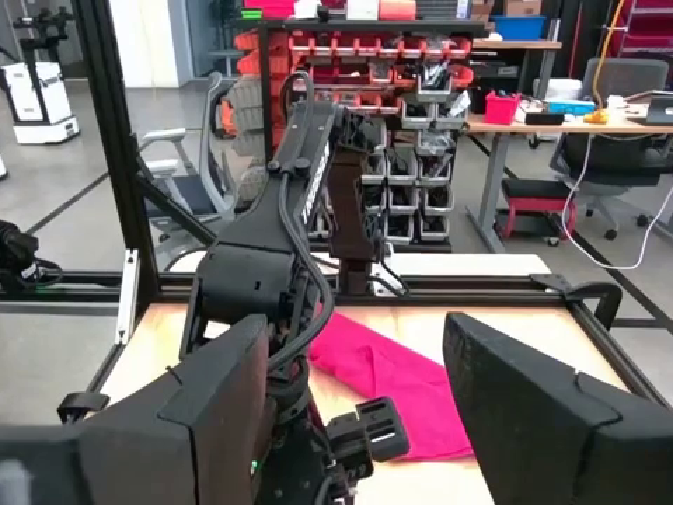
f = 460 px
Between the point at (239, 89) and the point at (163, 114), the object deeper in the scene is the point at (163, 114).
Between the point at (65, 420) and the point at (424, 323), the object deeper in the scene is the point at (424, 323).
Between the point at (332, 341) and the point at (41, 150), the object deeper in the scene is the point at (41, 150).
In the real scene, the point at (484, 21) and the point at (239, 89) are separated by 1.35m, point to point.
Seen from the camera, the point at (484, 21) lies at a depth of 2.12m.
